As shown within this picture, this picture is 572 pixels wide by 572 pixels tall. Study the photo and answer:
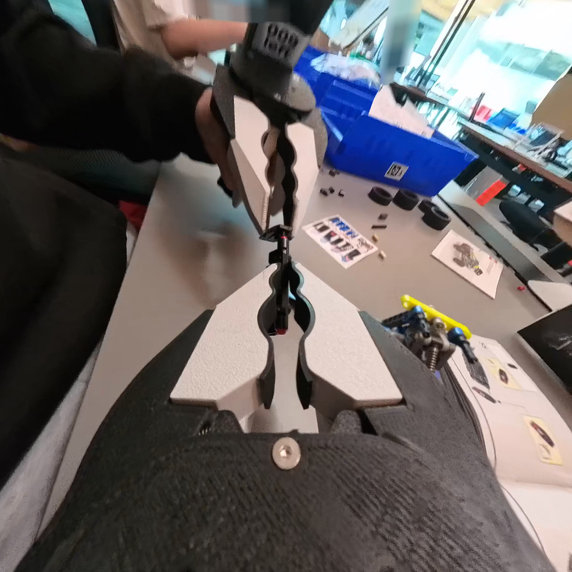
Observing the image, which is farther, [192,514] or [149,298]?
[149,298]

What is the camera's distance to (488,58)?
4534 mm

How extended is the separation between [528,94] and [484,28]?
1.431 m

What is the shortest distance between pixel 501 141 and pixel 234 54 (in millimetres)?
2254

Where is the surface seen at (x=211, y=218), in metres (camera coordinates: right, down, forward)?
(-0.082, -0.075, 0.265)

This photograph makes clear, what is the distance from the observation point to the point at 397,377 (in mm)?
69

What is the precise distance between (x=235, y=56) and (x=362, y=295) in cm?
23.3

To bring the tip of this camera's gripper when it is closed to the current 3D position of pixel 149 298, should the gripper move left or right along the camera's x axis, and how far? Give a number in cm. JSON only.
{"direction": "left", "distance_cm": 10.4}

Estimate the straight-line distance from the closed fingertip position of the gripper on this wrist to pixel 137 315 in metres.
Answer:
0.113

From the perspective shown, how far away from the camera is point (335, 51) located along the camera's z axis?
1.067 meters

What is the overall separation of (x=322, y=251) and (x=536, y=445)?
24.8 centimetres

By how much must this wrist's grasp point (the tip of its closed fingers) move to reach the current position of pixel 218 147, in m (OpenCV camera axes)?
(-0.064, -0.117, 0.075)

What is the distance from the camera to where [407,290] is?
0.294 metres

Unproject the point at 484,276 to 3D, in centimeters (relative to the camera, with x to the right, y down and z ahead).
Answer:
(31.3, -1.6, 37.9)

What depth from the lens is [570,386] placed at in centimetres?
26.4

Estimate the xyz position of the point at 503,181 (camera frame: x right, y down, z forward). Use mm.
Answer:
(2383, -1143, 2635)

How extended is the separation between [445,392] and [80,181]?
408 millimetres

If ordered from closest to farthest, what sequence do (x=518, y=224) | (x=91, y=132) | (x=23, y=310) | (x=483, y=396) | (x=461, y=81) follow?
(x=23, y=310)
(x=483, y=396)
(x=91, y=132)
(x=518, y=224)
(x=461, y=81)

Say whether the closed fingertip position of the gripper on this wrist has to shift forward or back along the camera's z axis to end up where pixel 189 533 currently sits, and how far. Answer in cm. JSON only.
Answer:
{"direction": "back", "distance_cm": 11.3}

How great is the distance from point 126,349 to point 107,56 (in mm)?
276

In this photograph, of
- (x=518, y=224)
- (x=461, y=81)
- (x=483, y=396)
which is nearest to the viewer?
(x=483, y=396)

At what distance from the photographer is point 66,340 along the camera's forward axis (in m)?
0.158

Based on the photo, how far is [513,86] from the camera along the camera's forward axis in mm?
4480

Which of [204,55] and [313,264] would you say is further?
[204,55]

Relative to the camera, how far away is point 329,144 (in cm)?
47.5

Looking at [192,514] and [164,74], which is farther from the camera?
[164,74]

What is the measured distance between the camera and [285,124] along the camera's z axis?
182 millimetres
